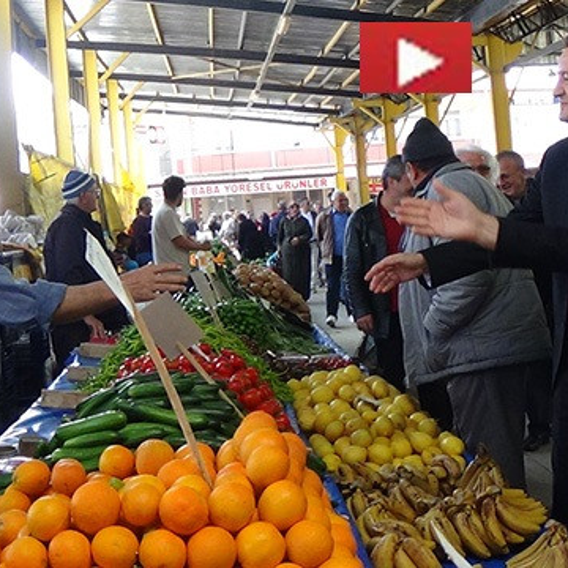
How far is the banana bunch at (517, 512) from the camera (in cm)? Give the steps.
Endpoints: (494, 497), (542, 526)
Real size ≈ 17.3 cm
Size in pixels = √((542 − 494)² + (526 − 497)²) = 56 px
Focal length ≈ 800 px
Distance = focal length × real size ÷ size in pixels = 800 × 17.3 ÷ 56 = 247.1 cm
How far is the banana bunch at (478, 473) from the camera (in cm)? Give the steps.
Endpoints: (456, 484), (507, 484)
Real size ≈ 17.4 cm
Size in pixels = 507 − 456 = 51 px
Distance = focal length × real size ÷ size in pixels = 800 × 17.4 ÷ 51 = 272.9 cm
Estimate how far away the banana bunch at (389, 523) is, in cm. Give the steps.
Endpoints: (362, 538), (434, 542)
Real size ≈ 20.5 cm
Size in pixels = √((434 − 362)² + (542 − 538)²) = 72 px
Distance = focal length × real size ÷ size in pixels = 800 × 20.5 ÷ 72 = 227.8 cm
